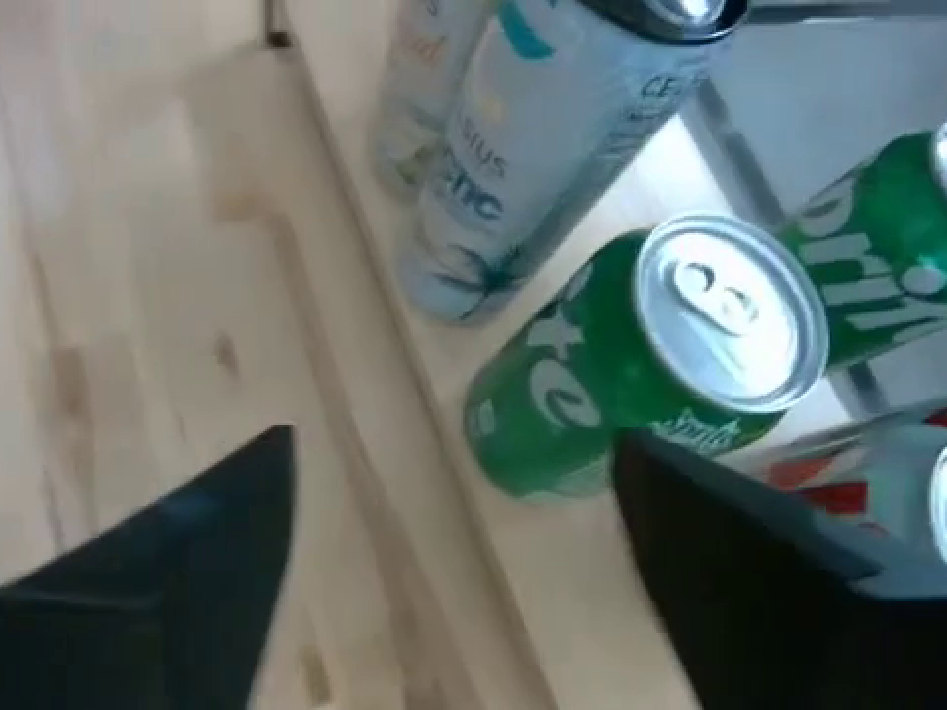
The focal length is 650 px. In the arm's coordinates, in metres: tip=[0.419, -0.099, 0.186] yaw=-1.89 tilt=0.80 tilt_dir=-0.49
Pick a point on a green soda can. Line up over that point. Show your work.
Green soda can: pixel (918, 240)
Spot straight below the gripper: (360, 571)
Offset right in the picture ~ 0.158 m
Offset up in the picture ~ 0.088 m
Picture right, in the arm's axes = (cos(yaw), sin(yaw)) = (cos(-1.89), sin(-1.89)) = (-0.314, -0.949)
Picture up, in the arm's axes = (-sin(yaw), cos(yaw)) = (0.949, -0.314)
Move = offset right * picture right + offset up * picture up = 0.158 * (-0.314, -0.949) + 0.088 * (0.949, -0.314) = (0.034, -0.178) m
New position = tip + move = (0.419, -0.099) + (0.034, -0.178) = (0.453, -0.277) m
Distance to move = sqrt(0.034**2 + (-0.178)**2) = 0.181 m
Lined up to begin with (within 0.02 m)? 0.181 >= 0.02, so no
